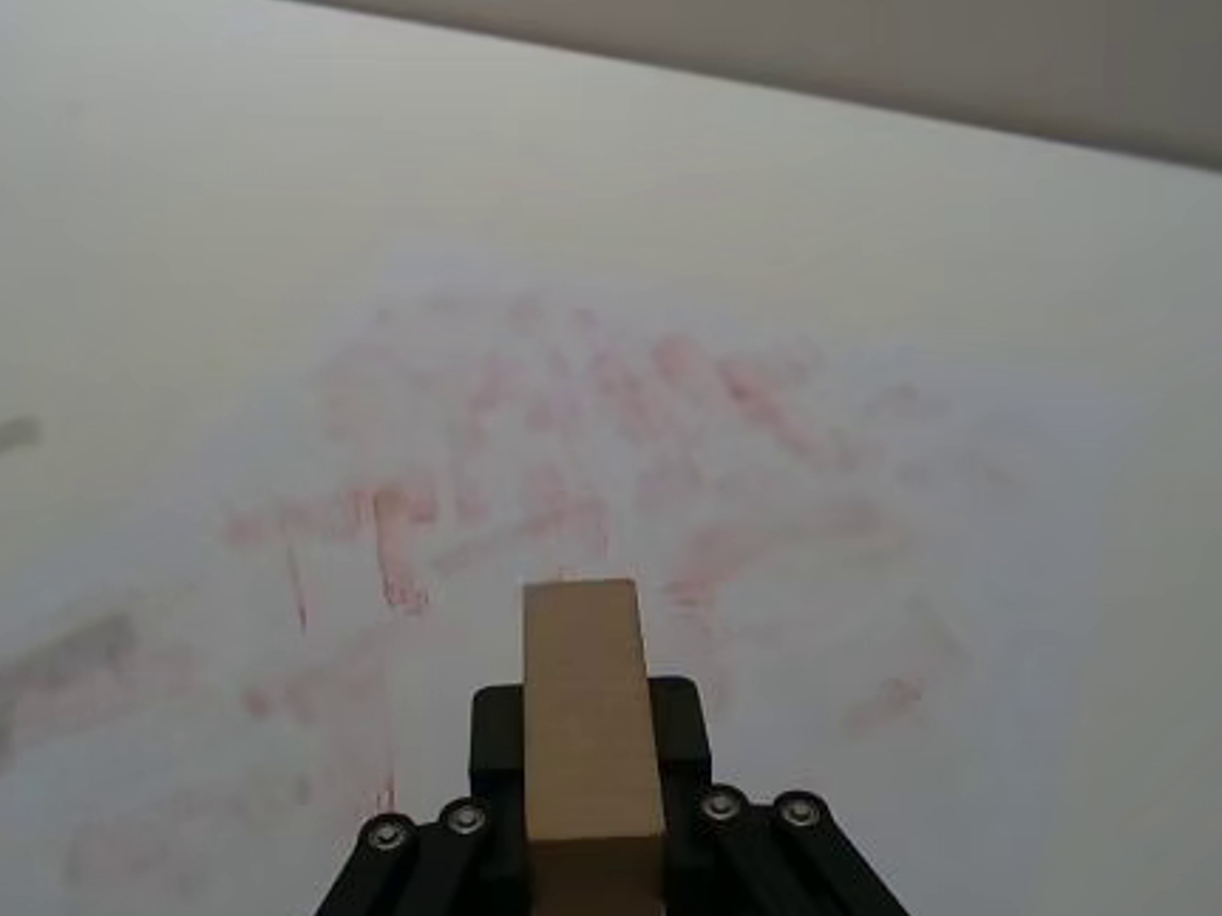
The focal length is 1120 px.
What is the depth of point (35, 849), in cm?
19.3
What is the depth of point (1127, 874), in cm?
18.8
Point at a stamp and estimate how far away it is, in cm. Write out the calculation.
Pixel: (588, 727)
Edge pixels: (522, 766), (658, 760)
Span in pixels = sqrt((658 - 522)^2 + (766 - 760)^2) = 136 px
True span ≈ 1.9 cm
Distance = focal length * true span / span in pixels = 1120 * 1.9 / 136 = 15.6 cm
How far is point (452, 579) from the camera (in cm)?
24.2
